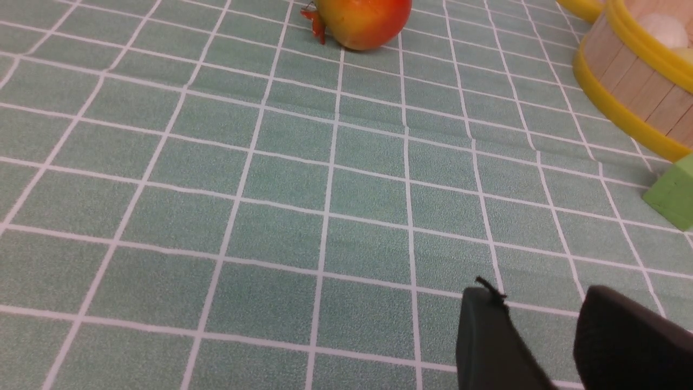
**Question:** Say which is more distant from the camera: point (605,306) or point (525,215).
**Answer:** Point (525,215)

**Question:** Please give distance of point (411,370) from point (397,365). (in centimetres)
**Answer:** 0.7 centimeters

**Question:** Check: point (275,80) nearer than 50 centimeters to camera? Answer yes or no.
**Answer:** Yes

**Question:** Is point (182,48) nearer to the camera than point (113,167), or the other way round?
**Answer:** Point (113,167)

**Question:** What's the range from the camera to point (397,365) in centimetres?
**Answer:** 22.2 centimeters

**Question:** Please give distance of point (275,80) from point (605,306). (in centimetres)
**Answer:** 28.3 centimeters

